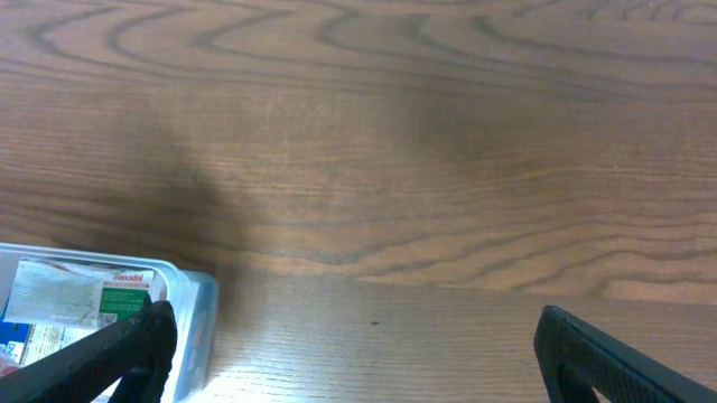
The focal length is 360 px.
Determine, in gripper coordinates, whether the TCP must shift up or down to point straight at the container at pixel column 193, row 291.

Down

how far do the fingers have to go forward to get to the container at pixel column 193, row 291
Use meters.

About 0.168 meters

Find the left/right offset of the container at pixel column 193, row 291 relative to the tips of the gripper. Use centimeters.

Left 13.5 centimeters

